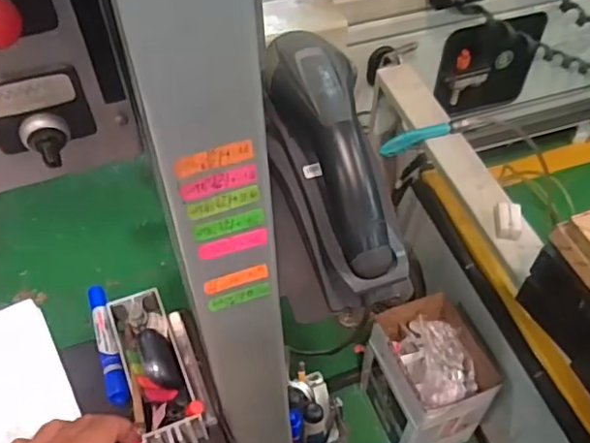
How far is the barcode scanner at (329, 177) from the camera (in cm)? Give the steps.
Edge pixels: (288, 31), (354, 310)
Actual span: about 21.1 cm
Span in pixels = sqrt((354 - 288)^2 + (310 - 31)^2) = 287 px
Focal length: about 590 px
Depth = focal length * actual span / span in pixels = 590 * 21.1 / 287 = 43.4 cm
